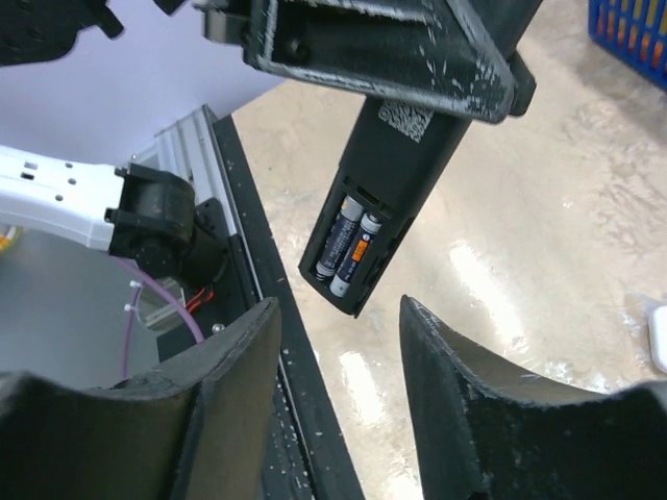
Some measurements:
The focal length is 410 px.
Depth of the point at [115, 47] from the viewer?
52.9 cm
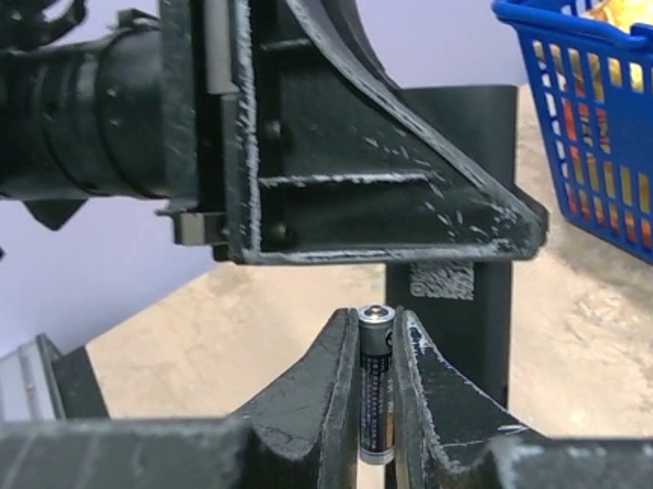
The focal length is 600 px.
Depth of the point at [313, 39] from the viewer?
16.4 cm
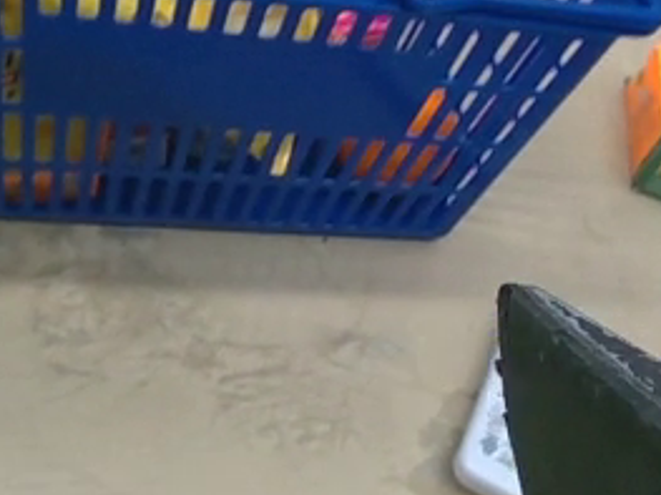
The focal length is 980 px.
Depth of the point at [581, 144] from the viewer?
71.1 cm
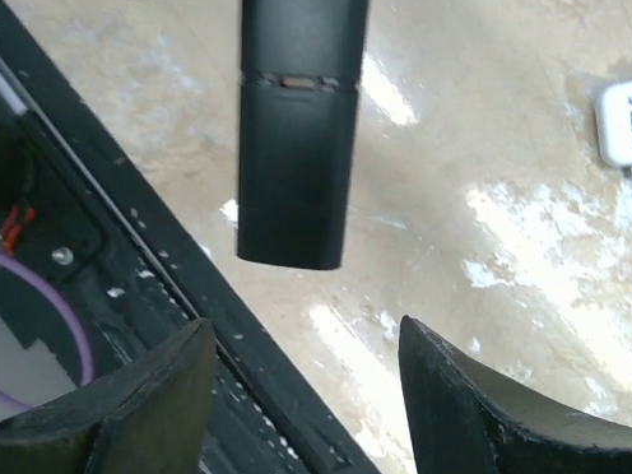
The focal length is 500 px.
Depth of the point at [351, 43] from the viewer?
15.3 cm
